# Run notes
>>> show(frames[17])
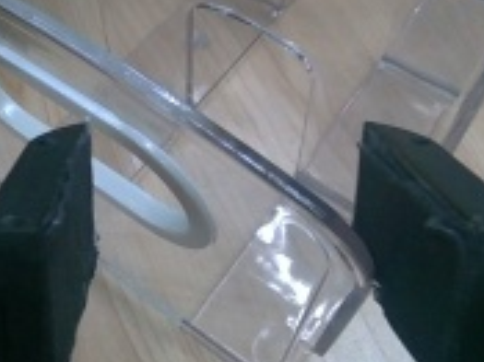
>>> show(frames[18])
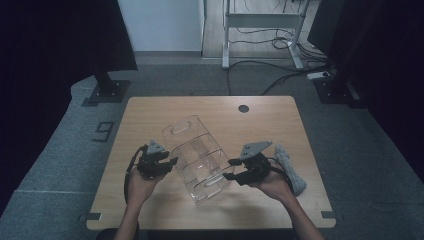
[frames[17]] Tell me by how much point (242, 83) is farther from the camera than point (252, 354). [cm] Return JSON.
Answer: {"answer_cm": 5}
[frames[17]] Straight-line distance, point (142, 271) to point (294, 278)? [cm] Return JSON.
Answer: {"answer_cm": 6}
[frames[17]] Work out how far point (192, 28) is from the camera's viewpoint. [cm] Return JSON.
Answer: {"answer_cm": 30}
